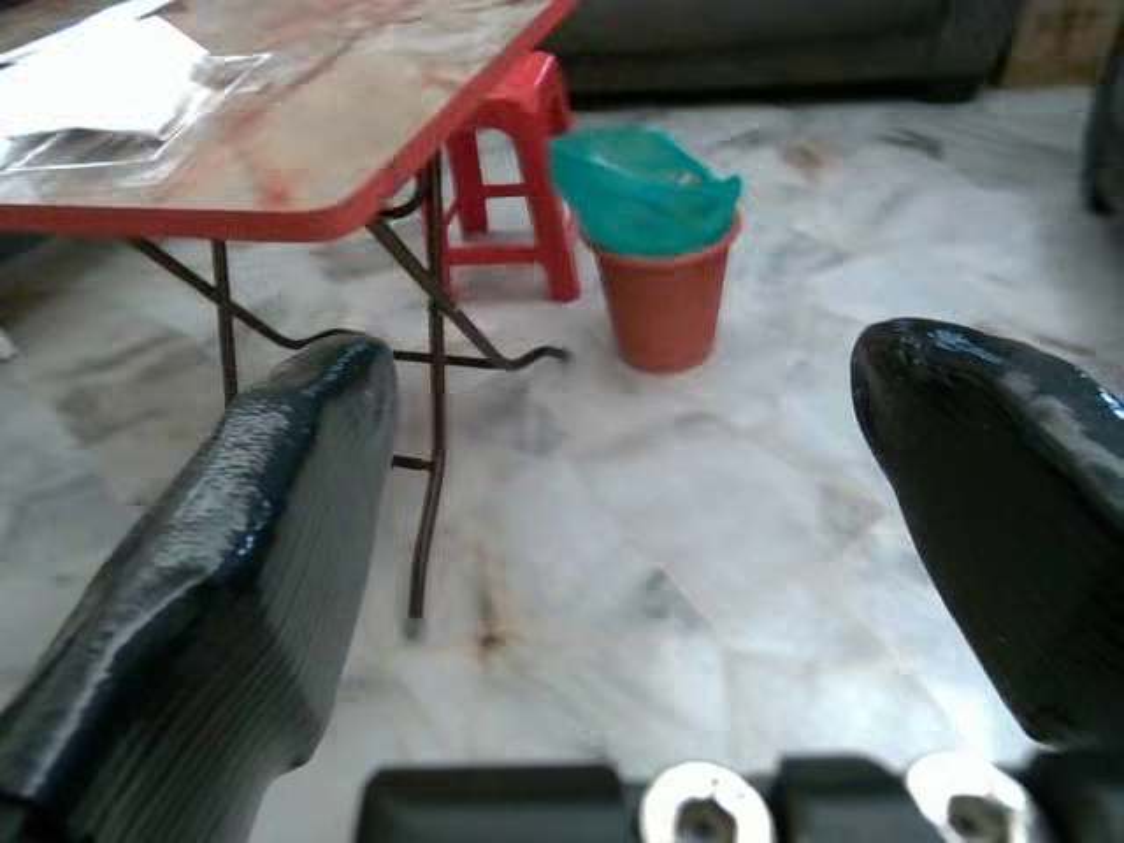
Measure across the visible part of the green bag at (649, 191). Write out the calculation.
Physical size ≈ 31.0 cm
Opposite edges: (559, 191), (740, 191)
Size in the image = 740 - 559 = 181 px
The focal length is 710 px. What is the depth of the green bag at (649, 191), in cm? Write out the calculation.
Distance = focal length * physical size / size in the image = 710 * 31.0 / 181 = 121.6 cm
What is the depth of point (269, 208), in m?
0.347
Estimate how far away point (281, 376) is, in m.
0.076
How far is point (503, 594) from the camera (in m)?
1.027
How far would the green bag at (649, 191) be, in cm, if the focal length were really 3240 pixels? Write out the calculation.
Distance = focal length * physical size / size in the image = 3240 * 31.0 / 181 = 554.9 cm
